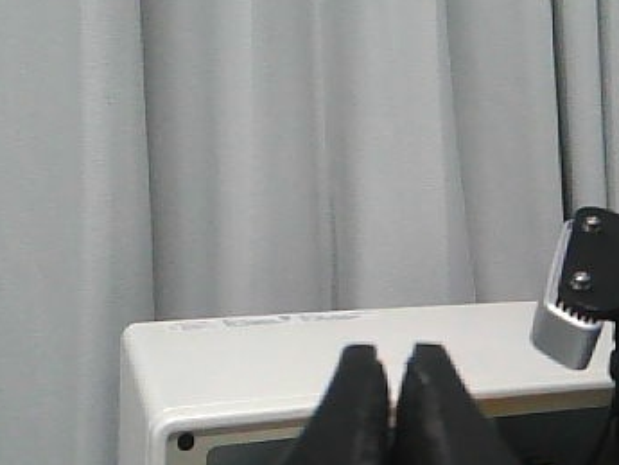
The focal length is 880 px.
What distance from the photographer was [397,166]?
771 millimetres

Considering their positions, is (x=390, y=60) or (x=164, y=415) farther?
(x=390, y=60)

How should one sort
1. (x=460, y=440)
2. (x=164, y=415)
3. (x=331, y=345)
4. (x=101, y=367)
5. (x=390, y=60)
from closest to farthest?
(x=460, y=440) → (x=164, y=415) → (x=331, y=345) → (x=101, y=367) → (x=390, y=60)

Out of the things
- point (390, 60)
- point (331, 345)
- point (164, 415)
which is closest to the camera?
point (164, 415)

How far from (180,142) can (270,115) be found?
0.077m

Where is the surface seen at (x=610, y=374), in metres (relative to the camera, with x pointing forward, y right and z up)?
(0.366, 0.126, -0.059)

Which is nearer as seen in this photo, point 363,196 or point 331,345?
point 331,345

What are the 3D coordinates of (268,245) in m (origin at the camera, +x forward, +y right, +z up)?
(0.749, -0.034, -0.010)

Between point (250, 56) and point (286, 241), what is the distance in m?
0.160

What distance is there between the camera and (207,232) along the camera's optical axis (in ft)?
2.473

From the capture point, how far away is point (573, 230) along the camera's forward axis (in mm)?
342

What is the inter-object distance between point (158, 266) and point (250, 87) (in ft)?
0.543

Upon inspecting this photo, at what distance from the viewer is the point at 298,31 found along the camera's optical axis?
764mm

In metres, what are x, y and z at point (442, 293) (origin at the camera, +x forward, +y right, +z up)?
(0.778, 0.117, -0.054)

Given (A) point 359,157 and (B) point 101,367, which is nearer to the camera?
(B) point 101,367

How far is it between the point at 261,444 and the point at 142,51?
0.364 metres

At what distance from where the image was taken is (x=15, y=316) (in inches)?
28.10

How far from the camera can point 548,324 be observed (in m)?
0.345

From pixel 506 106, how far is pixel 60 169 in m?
0.406

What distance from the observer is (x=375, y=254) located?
0.780 m

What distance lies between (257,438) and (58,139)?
360 millimetres

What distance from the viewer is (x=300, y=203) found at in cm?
77.4

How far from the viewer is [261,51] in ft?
2.402
